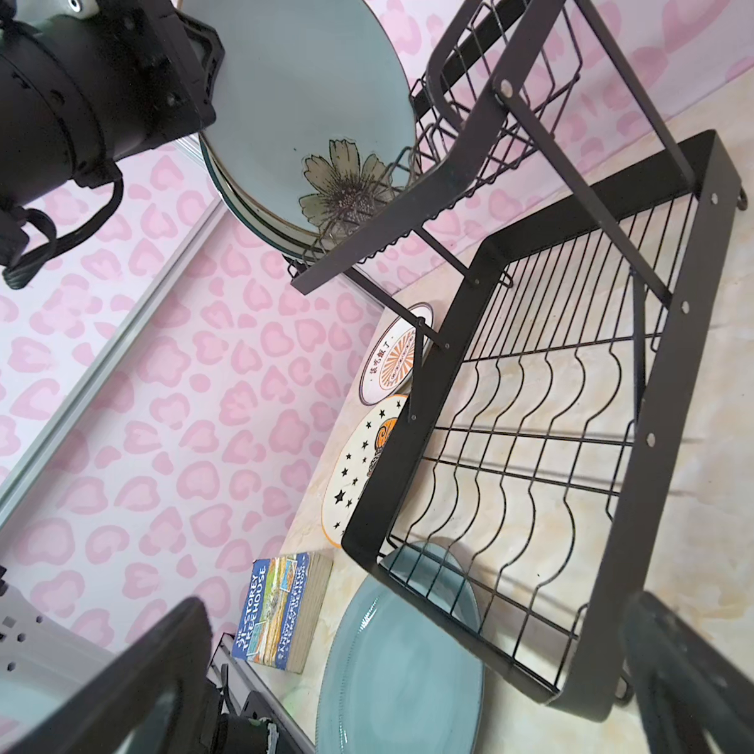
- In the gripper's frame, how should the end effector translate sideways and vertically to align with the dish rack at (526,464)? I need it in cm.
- 11.2 cm right, 16.0 cm down.
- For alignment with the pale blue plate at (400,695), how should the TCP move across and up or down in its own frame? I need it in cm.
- 0.8 cm left, 31.6 cm down.
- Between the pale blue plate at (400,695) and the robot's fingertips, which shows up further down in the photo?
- The pale blue plate at (400,695).
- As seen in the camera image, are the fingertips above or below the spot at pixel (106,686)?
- Above.
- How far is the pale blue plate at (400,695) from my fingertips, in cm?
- 35.2 cm.
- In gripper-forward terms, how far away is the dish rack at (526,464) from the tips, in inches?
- 10.3 in.
